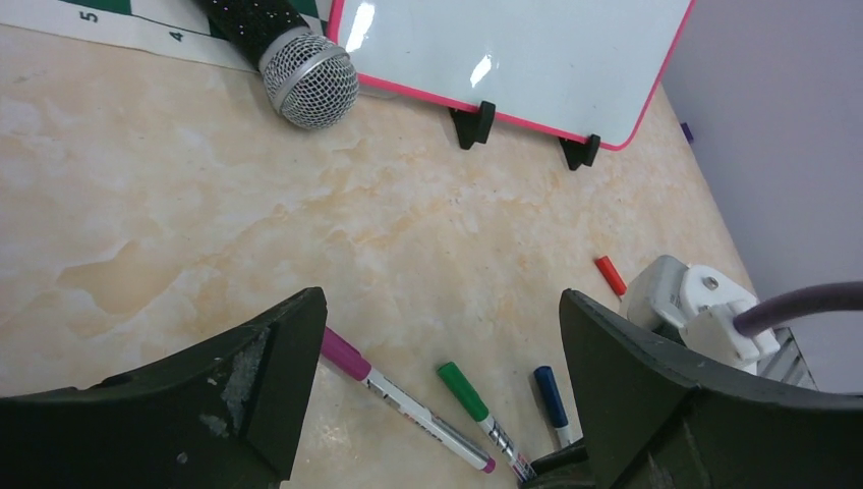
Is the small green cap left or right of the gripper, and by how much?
0.3 inches right

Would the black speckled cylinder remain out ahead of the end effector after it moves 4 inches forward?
yes

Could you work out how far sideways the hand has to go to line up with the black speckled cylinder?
3.9 inches left

